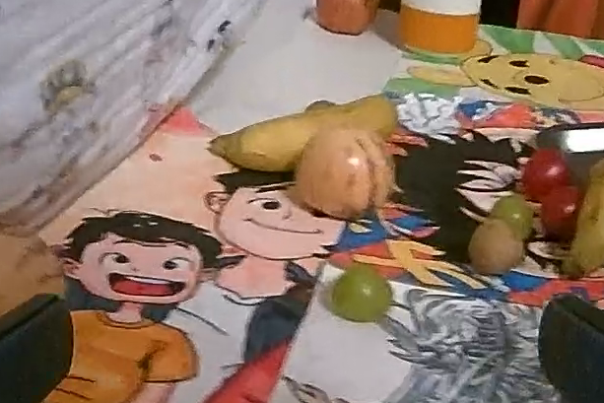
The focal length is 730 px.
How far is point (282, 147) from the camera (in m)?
0.43
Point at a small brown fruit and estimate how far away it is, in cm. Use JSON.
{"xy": [494, 245], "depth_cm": 34.7}
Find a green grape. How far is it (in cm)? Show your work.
Location: (361, 292)
Endpoints: (333, 281), (388, 308)
Size in pixels = √((388 - 333)² + (308 - 281)²) = 61 px
Physical size ≈ 2.7 cm
Depth = focal length · physical size / size in pixels = 730 · 2.7 / 61 = 32.3 cm
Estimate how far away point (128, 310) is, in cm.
30.3
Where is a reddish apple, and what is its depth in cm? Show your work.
Location: (349, 4)
Endpoints: (313, 5), (378, 5)
Size in pixels = 378 - 313 = 65 px
Physical size ≈ 6.7 cm
Depth = focal length · physical size / size in pixels = 730 · 6.7 / 65 = 75.2 cm
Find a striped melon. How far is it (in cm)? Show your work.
Location: (346, 169)
Endpoints: (301, 150), (392, 192)
Size in pixels = √((392 - 301)² + (192 - 150)²) = 100 px
Physical size ≈ 5.3 cm
Depth = focal length · physical size / size in pixels = 730 · 5.3 / 100 = 38.7 cm
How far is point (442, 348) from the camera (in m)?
0.29
